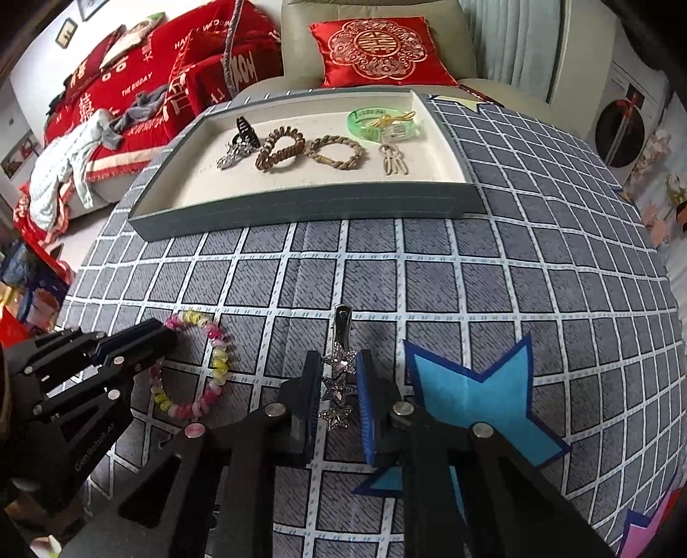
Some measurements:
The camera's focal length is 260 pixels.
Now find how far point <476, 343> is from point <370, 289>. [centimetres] 7.3cm
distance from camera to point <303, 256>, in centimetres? 17.7cm
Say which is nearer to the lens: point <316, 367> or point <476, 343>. point <316, 367>
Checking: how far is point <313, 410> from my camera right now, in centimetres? 7.8cm
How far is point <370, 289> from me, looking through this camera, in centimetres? 16.1cm
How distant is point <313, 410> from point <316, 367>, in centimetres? 2.5cm
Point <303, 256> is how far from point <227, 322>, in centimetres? 6.7cm
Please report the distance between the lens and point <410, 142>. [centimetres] 23.5cm
